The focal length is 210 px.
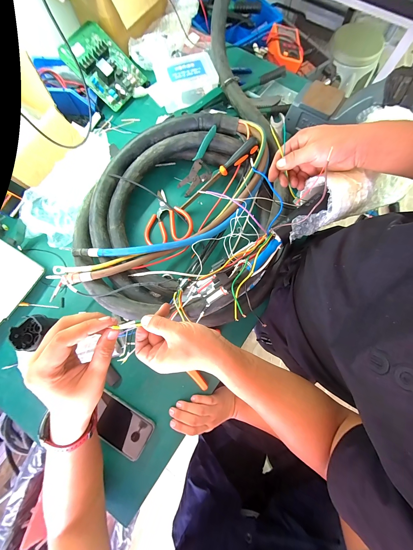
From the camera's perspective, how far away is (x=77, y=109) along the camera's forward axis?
0.618m

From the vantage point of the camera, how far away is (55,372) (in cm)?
22.0

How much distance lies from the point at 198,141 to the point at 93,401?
0.580 metres

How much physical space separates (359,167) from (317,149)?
3.45 inches

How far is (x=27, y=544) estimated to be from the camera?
2.162 ft

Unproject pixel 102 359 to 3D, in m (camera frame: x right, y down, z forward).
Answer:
(-0.125, 0.102, 0.251)

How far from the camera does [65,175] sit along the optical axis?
1.848 ft

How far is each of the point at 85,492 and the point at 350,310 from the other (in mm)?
489

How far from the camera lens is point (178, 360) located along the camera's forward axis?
0.257 metres

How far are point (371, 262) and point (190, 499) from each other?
32.19 inches

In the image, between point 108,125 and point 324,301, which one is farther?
point 108,125

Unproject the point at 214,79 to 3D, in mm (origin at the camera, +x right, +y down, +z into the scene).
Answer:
(22, -562, 598)

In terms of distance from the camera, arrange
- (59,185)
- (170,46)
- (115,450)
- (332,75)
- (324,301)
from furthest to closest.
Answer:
(332,75)
(170,46)
(59,185)
(115,450)
(324,301)

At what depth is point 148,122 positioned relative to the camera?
650 mm

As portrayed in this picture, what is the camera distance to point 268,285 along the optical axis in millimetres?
466

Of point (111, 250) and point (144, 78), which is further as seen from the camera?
point (144, 78)

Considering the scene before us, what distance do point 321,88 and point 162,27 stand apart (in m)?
0.576

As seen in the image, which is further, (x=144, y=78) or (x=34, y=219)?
(x=144, y=78)

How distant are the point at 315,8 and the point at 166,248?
2541mm

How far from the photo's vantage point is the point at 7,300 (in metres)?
0.514

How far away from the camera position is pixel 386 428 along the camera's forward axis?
163 millimetres

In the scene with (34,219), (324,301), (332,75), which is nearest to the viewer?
(324,301)

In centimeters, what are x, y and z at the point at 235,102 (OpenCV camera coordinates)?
(8.2, -47.9, 57.6)
